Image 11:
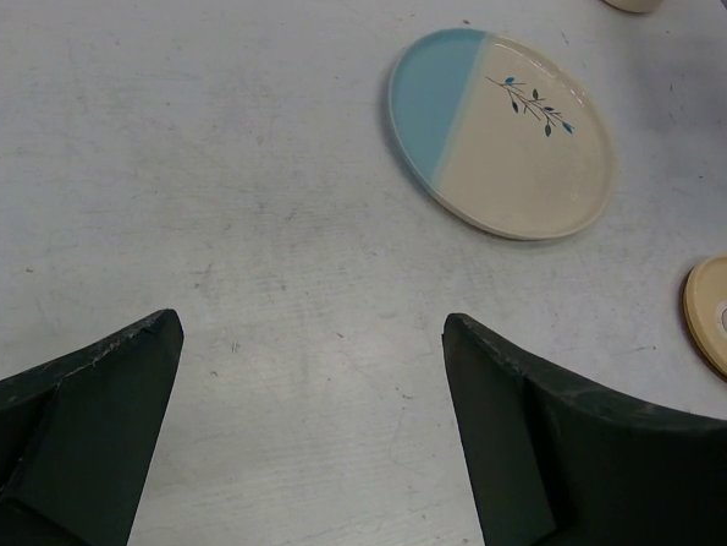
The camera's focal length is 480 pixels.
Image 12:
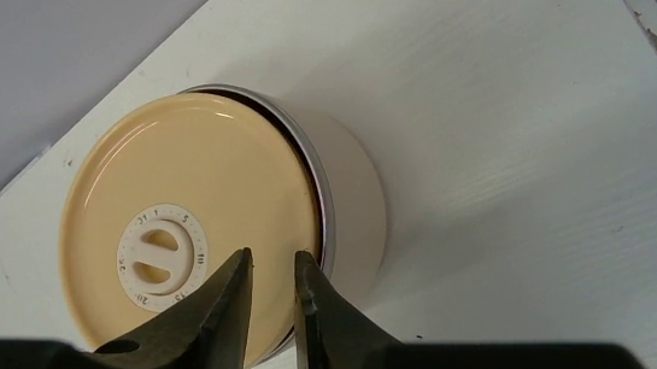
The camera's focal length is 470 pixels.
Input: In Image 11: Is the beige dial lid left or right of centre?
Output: right
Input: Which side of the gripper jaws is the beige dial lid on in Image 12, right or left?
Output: left
